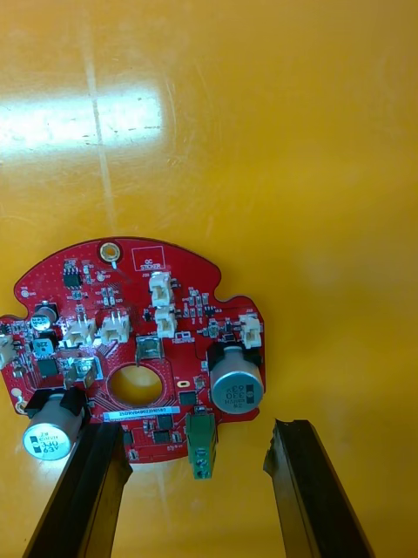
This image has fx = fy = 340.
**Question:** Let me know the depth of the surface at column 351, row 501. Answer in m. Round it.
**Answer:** 0.14

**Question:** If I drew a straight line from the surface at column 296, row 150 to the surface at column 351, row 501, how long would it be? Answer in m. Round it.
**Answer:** 0.14

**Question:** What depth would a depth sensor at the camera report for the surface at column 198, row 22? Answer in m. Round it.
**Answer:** 0.10

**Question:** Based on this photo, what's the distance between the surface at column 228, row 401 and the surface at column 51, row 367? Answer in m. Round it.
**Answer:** 0.06

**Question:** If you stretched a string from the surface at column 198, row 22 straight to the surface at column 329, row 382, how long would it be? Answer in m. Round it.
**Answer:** 0.13

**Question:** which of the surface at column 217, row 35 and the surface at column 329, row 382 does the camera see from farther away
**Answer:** surface at column 329, row 382

